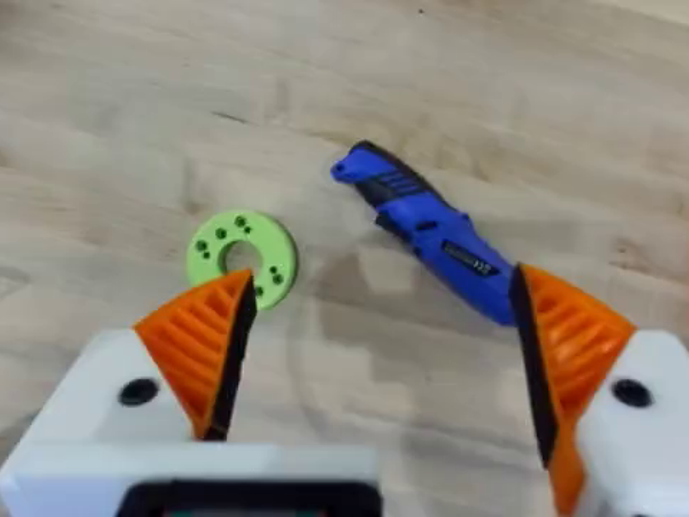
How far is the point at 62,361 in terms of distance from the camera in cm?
46.8

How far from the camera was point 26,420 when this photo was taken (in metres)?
0.471

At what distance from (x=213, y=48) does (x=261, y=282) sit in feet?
0.685

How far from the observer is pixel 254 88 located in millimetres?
460

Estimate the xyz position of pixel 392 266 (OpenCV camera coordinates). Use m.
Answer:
(0.042, 0.007, 0.460)

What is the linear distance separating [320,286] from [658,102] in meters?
0.343

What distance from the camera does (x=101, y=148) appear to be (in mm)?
463

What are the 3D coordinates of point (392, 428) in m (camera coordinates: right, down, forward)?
(0.043, 0.150, 0.462)

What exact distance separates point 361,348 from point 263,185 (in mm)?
166

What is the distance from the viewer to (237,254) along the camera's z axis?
1.512ft

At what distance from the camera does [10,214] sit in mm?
466

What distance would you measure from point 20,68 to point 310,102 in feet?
0.821

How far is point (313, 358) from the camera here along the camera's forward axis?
0.463 metres

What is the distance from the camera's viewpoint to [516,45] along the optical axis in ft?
1.494

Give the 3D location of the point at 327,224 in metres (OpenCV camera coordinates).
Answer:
(-0.014, -0.030, 0.461)

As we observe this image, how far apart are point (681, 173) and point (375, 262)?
0.937ft

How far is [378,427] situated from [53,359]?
0.943 ft

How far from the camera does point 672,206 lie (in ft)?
1.492
